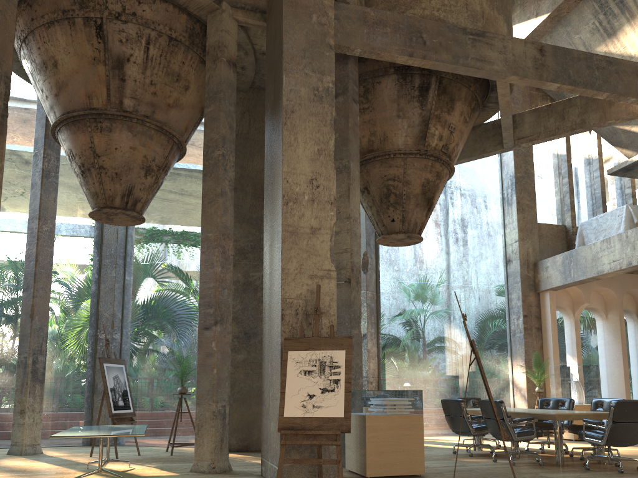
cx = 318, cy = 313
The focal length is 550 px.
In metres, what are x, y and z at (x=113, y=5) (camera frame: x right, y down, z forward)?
(-2.75, -4.10, 7.31)

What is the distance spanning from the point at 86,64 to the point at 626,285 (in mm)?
12461

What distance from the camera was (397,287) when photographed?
52928 millimetres

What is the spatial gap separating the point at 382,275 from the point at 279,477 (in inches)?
1872

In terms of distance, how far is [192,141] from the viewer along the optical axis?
4644 centimetres

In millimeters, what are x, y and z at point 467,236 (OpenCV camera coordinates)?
(15346, -7936, 56545)

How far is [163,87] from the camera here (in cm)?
790

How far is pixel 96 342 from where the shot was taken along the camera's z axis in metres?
10.6

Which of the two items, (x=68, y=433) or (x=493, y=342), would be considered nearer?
(x=68, y=433)

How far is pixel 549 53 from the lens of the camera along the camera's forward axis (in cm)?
849

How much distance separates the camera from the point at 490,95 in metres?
9.97

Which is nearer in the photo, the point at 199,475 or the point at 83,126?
the point at 199,475

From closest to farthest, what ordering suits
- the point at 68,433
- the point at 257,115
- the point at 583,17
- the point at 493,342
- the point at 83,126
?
the point at 68,433, the point at 83,126, the point at 257,115, the point at 583,17, the point at 493,342

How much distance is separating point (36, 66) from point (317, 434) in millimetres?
6727

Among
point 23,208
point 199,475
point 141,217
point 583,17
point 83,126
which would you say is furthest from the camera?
point 23,208

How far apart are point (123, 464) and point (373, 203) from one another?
573 centimetres

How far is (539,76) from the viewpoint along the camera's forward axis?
330 inches

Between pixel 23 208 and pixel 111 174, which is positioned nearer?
pixel 111 174

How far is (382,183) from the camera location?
30.3ft

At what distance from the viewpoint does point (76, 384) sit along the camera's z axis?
35914 mm

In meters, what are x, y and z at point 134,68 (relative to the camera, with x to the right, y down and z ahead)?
(-2.56, -3.41, 7.61)

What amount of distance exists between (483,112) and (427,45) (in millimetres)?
3162

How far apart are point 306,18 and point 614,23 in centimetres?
864
